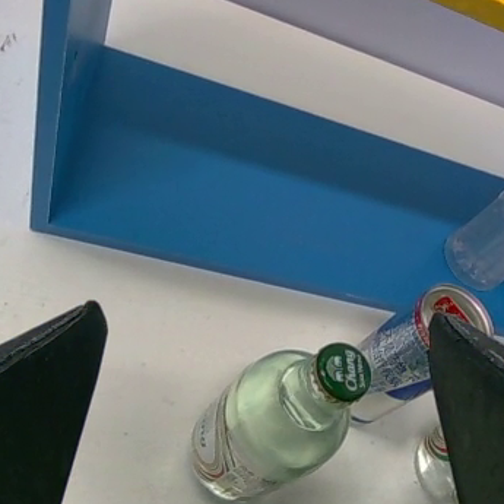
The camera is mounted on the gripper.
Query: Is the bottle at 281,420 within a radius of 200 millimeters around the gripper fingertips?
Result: yes
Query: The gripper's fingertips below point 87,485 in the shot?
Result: no
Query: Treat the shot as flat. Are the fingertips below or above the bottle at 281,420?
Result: above
